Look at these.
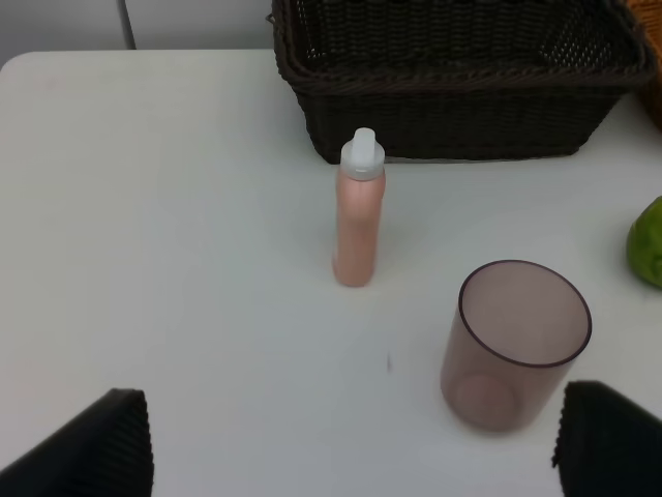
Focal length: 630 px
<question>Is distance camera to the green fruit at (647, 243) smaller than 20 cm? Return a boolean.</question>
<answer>false</answer>
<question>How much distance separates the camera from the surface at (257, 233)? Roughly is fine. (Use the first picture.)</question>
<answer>50 cm</answer>
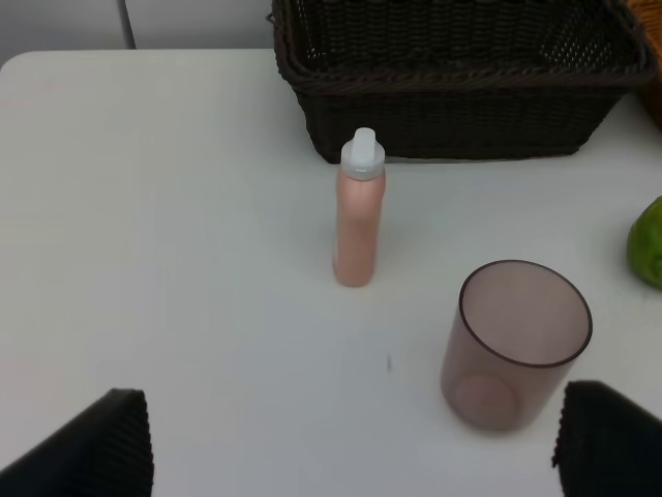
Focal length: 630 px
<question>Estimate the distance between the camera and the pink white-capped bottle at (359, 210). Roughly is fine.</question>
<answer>41 cm</answer>
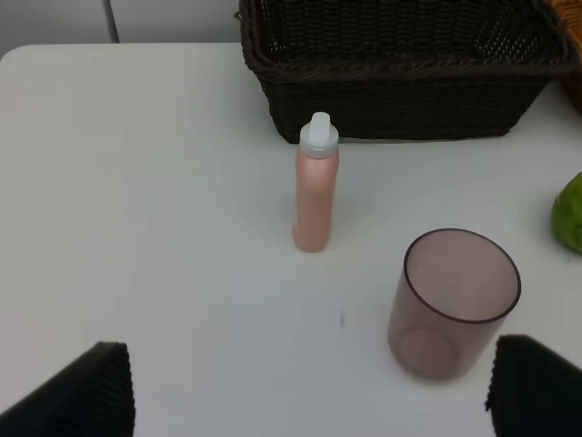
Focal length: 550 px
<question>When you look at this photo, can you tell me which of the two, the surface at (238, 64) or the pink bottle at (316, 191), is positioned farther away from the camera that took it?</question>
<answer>the surface at (238, 64)</answer>
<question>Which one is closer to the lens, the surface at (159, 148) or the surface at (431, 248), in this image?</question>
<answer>the surface at (431, 248)</answer>
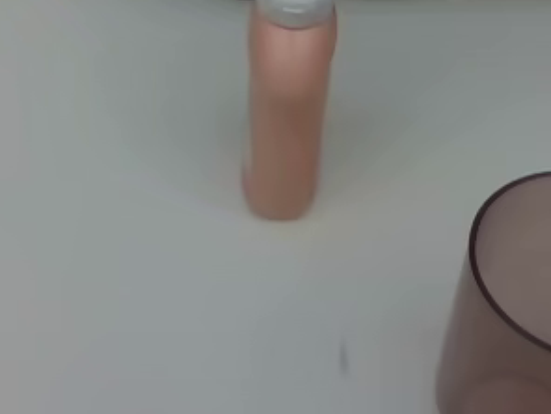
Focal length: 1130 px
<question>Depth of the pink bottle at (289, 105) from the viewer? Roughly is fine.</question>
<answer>42 cm</answer>
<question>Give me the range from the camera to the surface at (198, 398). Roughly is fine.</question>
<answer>42 cm</answer>
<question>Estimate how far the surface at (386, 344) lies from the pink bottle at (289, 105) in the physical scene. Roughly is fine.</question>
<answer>10 cm</answer>
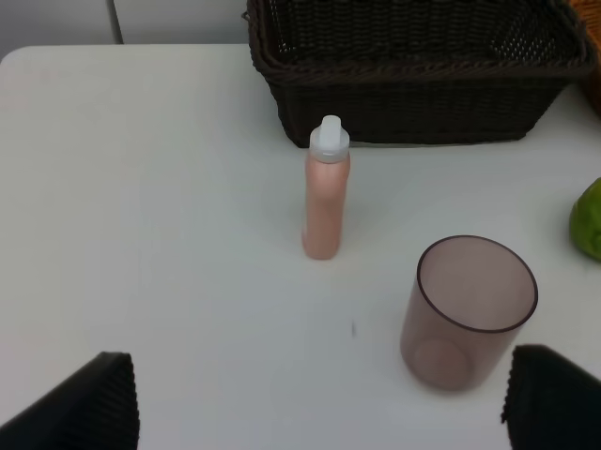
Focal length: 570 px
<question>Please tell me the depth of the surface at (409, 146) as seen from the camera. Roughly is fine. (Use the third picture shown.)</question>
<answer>56 cm</answer>
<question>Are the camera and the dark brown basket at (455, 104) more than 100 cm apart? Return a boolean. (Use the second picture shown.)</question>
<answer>false</answer>
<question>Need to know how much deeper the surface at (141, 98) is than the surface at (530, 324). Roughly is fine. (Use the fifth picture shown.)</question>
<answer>15 cm</answer>
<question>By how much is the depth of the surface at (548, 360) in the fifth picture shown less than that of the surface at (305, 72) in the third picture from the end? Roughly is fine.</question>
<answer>36 cm</answer>
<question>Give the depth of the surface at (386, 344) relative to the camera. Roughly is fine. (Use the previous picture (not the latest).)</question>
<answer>44 cm</answer>
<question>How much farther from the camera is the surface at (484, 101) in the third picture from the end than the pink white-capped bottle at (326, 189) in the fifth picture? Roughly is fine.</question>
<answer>11 cm</answer>
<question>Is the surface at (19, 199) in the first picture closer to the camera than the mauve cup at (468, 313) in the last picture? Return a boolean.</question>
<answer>false</answer>
